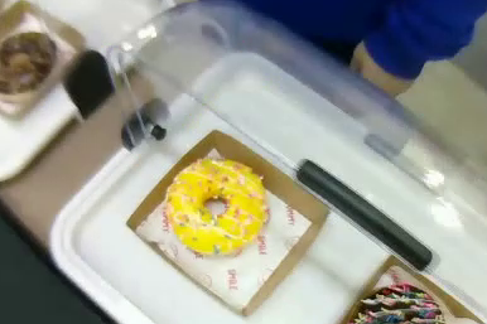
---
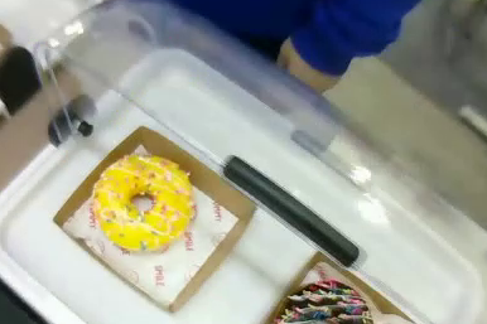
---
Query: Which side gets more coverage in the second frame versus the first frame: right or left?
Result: Right.
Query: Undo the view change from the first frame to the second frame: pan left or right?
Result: Left.
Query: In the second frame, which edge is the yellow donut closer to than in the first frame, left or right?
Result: Left.
